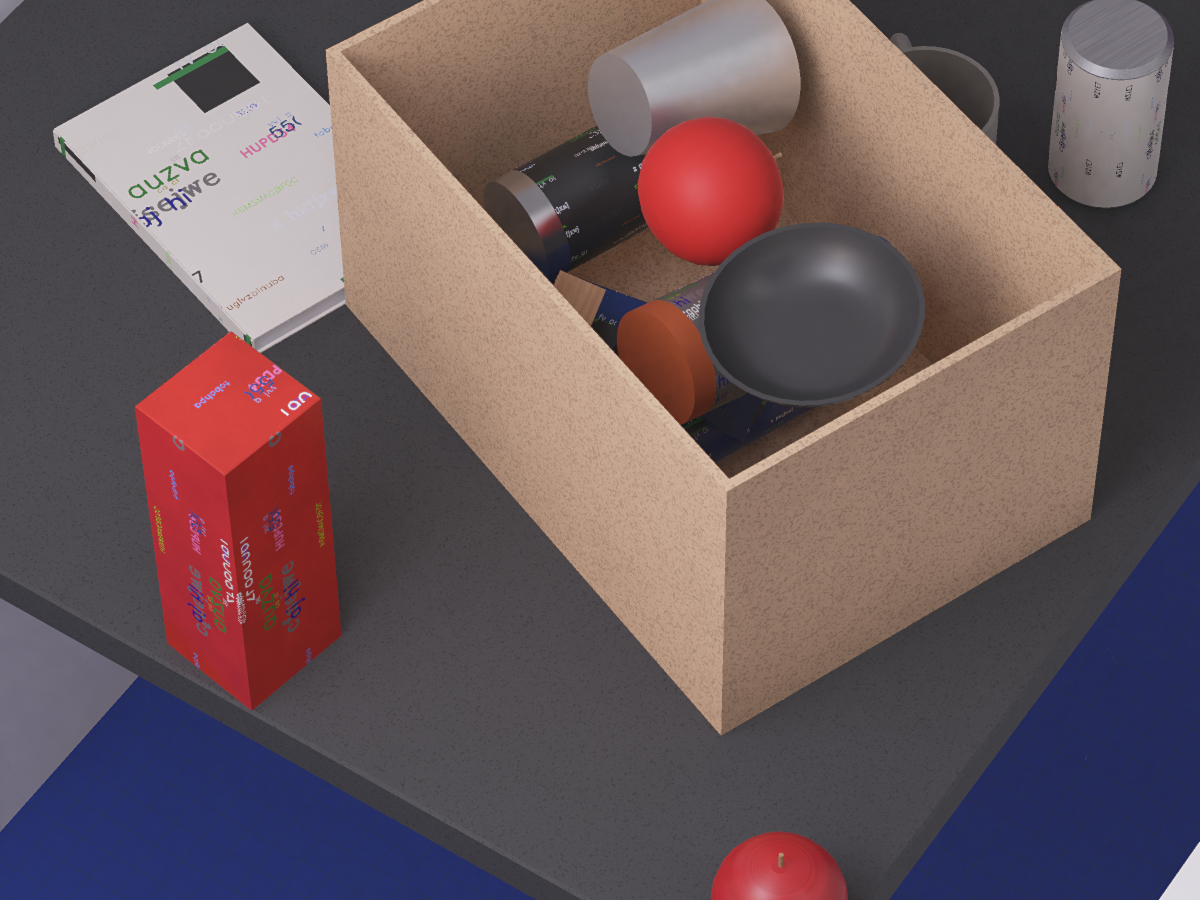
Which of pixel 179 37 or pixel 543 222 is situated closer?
pixel 543 222

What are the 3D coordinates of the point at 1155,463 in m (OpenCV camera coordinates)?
(0.320, 0.008, 2.694)

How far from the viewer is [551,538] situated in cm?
266.1

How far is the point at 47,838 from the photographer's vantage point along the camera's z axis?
11.519ft

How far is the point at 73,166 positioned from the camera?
2842mm

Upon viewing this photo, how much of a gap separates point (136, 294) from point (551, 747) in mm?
411

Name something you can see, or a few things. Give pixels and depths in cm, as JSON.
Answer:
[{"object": "bowl", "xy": [811, 314], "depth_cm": 255.4}, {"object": "cup", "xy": [697, 75], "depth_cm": 262.6}]

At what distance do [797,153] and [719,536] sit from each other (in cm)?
38.8

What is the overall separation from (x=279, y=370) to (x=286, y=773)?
3.672 ft

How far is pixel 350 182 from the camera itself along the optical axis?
8.748 ft

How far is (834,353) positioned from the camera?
8.324ft

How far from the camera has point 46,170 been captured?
9.317ft

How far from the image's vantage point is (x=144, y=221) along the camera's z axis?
9.164 ft

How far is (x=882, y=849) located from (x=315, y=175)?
0.575 meters

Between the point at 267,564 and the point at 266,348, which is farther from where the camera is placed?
the point at 266,348

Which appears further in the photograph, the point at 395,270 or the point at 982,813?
the point at 982,813

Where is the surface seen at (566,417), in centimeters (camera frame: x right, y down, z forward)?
(-1.8, -1.8, 255.1)

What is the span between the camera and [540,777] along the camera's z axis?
100.88 inches
